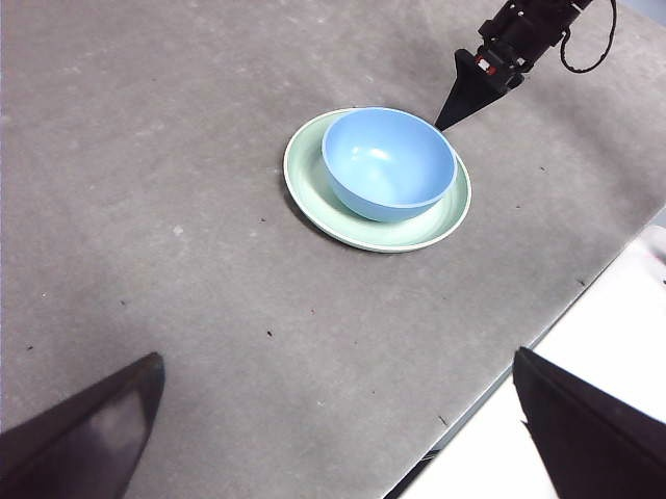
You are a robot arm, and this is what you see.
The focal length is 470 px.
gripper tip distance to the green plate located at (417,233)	373 millimetres
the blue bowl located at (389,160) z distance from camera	528 millimetres
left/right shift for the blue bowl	right 53 millimetres
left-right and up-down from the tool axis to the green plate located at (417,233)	right 78 millimetres; down 83 millimetres
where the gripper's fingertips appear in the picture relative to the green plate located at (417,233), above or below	below
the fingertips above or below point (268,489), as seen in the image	above
